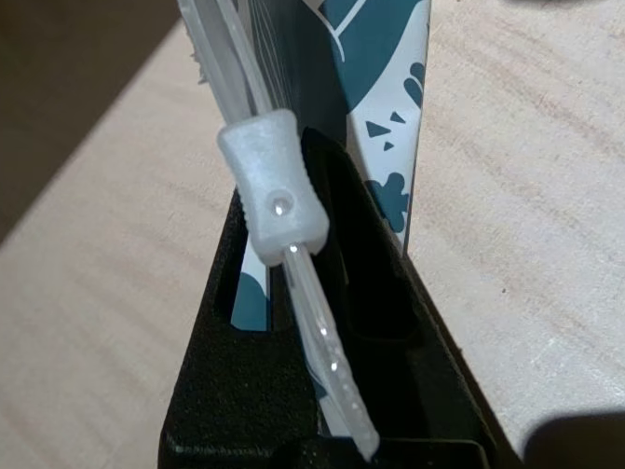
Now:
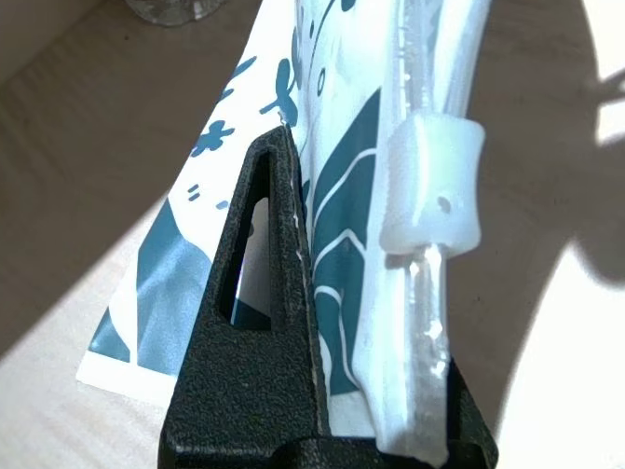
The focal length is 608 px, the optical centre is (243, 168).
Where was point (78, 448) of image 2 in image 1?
[124, 307]
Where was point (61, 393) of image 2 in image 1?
[97, 243]
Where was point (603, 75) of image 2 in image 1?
out of view
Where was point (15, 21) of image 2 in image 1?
out of view
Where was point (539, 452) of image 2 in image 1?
out of view
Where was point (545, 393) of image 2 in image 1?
out of view
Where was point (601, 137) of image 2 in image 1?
out of view
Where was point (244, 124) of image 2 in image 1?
out of view
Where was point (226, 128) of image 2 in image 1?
out of view
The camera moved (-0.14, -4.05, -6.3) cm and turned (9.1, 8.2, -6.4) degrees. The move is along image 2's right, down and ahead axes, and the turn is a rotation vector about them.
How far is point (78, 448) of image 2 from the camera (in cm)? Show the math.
Same point in image 1: (124, 307)
Lens distortion: small
Without the rotation = (124, 307) rotated by (-9.1, -8.2, 6.4) degrees = (0, 401)
Disparity in x = 0 - 78 = -78 px
Pixels from centre = 0 - 243 = -243 px
Depth = (focal length * move right - pixels from centre * move ahead) / disparity = (608 * (-0.14) - (-243) * (-6.3)) / (-78) = (-85.12 - 1530.9) / (-78) = -1616.02 / (-78) = 20.7 cm
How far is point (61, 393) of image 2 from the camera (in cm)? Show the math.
Same point in image 1: (97, 243)
Lens distortion: small
Without the rotation = (97, 243) rotated by (-9.1, -8.2, 6.4) degrees = (-19, 326)
Disparity in x = -19 - 61 = -80 px
Pixels from centre = -19 - 243 = -262 px
Depth = (focal length * move right - pixels from centre * move ahead) / disparity = (608 * (-0.14) - (-262) * (-6.3)) / (-80) = (-85.12 - 1650.6) / (-80) = -1735.72 / (-80) = 21.7 cm
